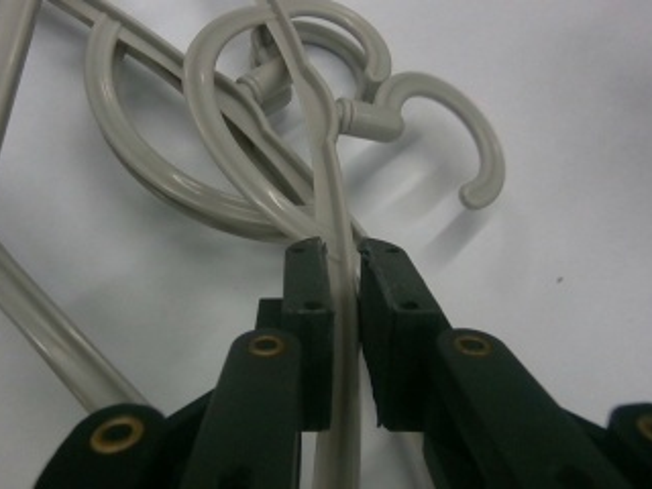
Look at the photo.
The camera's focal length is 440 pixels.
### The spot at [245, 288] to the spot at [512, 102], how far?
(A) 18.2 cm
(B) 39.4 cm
A

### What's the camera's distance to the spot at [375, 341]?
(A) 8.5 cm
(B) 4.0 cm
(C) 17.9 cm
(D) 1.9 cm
A

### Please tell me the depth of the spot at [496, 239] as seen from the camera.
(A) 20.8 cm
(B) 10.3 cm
A

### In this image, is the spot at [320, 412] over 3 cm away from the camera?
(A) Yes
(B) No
A

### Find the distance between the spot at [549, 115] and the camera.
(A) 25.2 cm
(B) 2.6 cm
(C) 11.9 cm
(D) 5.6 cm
A

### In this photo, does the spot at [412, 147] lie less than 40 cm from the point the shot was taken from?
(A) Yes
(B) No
A

